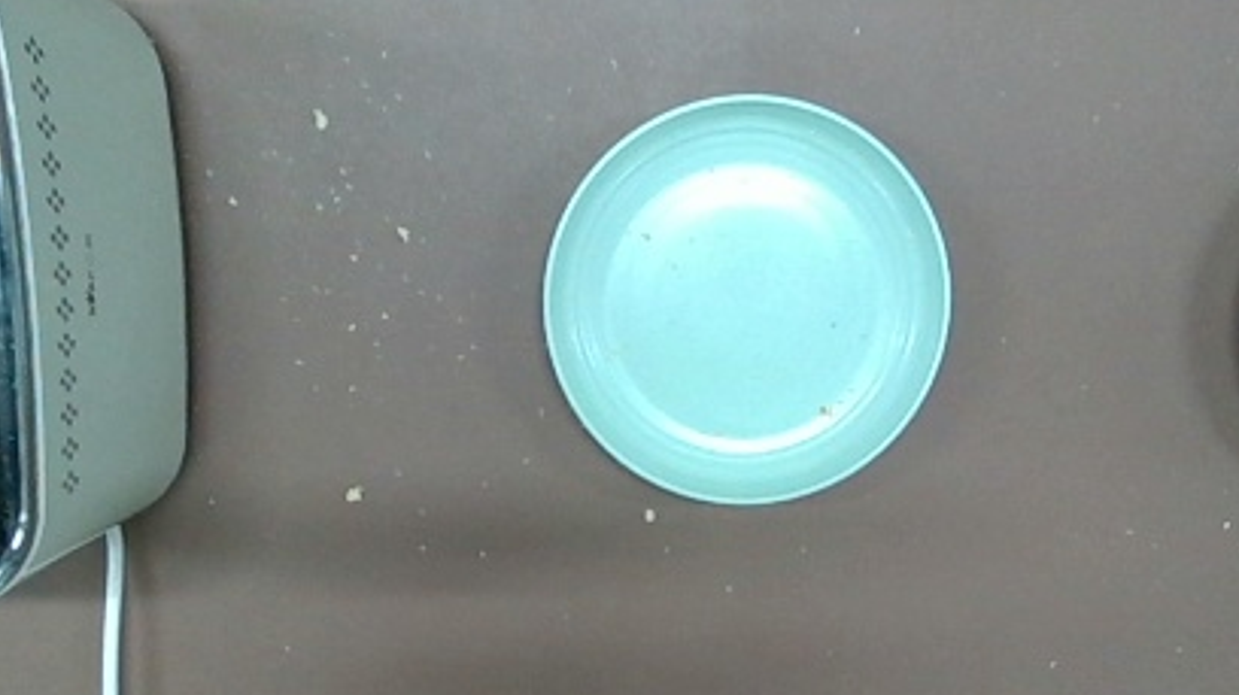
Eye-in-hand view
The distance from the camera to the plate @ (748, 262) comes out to 587 mm.
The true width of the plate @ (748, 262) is 198 mm.
